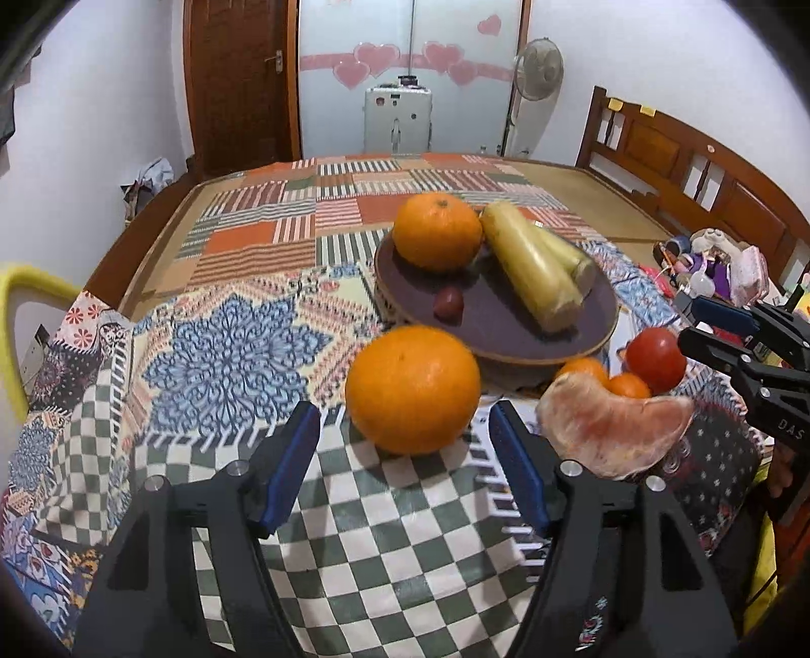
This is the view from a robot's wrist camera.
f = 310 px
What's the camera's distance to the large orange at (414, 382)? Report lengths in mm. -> Approx. 123 mm
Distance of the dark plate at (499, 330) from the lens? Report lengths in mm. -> Approx. 198 mm
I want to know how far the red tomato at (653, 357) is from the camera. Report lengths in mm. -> Approx. 156 mm
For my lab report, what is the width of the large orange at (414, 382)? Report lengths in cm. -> Approx. 5.8 cm
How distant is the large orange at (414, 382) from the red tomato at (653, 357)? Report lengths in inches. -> Approx. 6.4 in
